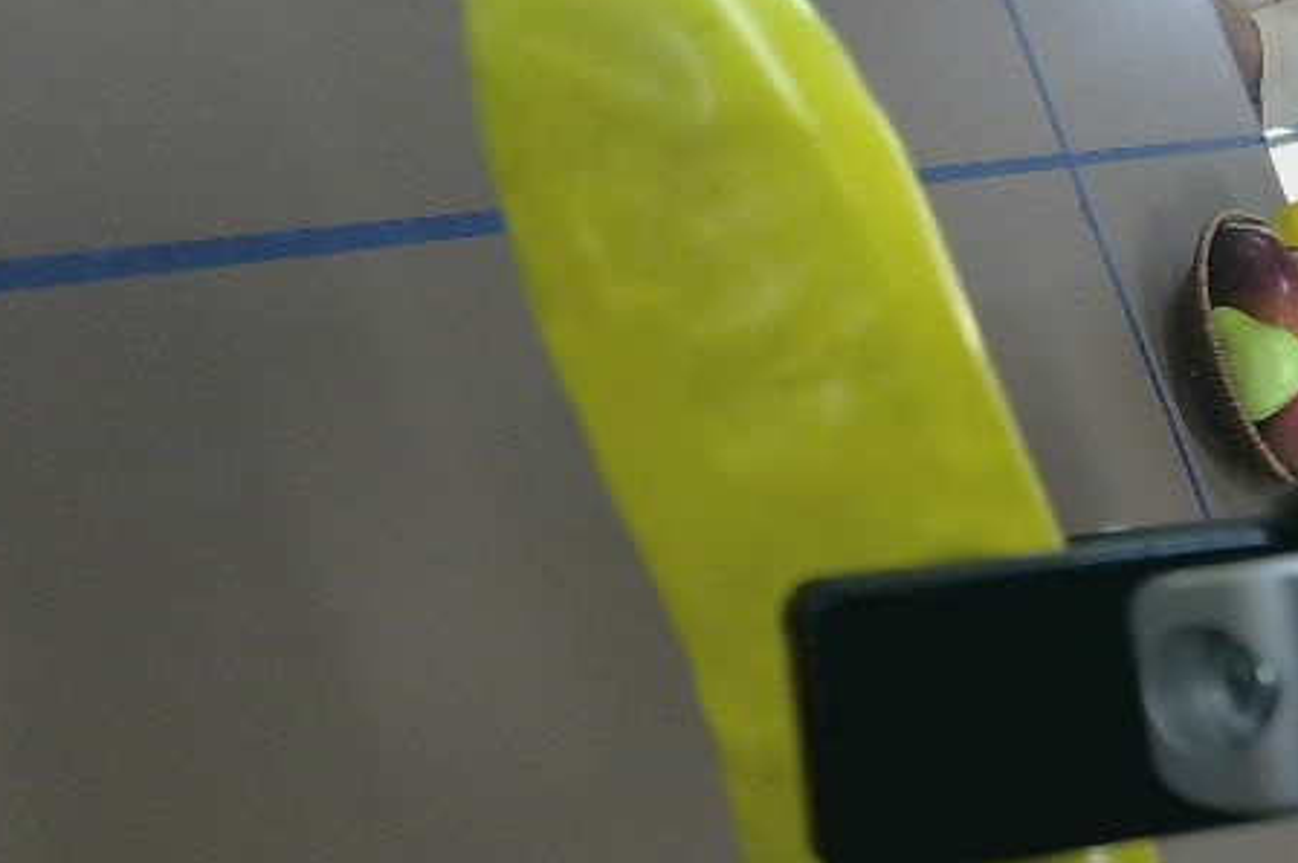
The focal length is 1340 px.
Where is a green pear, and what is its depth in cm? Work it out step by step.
Pixel: (1264, 360)
Endpoints: (1250, 316), (1282, 406)
Size in pixels = √((1282 - 1250)² + (406 - 316)²) = 96 px
Actual size ≈ 6.9 cm
Distance from the camera = focal length · actual size / size in pixels = 1340 · 6.9 / 96 = 96.3 cm
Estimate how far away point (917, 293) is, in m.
0.138
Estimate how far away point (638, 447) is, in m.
0.144
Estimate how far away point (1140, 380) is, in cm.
92.4
